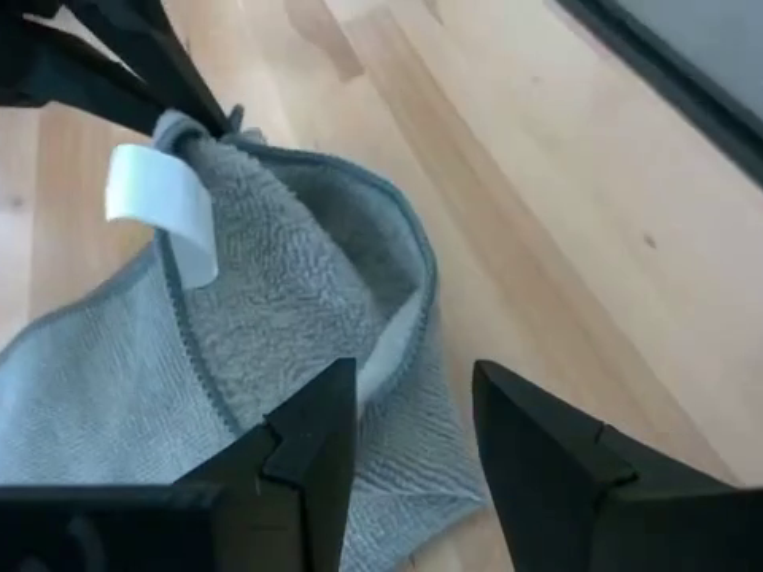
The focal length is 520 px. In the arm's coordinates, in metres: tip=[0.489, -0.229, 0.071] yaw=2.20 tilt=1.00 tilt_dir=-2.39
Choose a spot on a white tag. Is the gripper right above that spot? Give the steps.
White tag: pixel (154, 186)
Going straight down, the gripper lands at: (436, 454)
Gap right in the picture ≈ -0.054 m
Gap up in the picture ≈ 0.039 m
Picture right, in the arm's axes = (cos(yaw), sin(yaw)) = (cos(2.20), sin(2.20)) = (-0.589, 0.808)
Picture up, in the arm's axes = (-sin(yaw), cos(yaw)) = (-0.808, -0.589)
Move = gap right × picture right + gap up × picture up = -0.054 × (-0.589, 0.808) + 0.039 × (-0.808, -0.589) = (0.000, -0.067) m
New position = tip + move = (0.489, -0.229) + (0.000, -0.067) = (0.489, -0.296) m
Distance to move = √(0.000² + (-0.067)²) = 0.067 m
Lined up (within 0.02 m)? 0.067 ≥ 0.02, so no
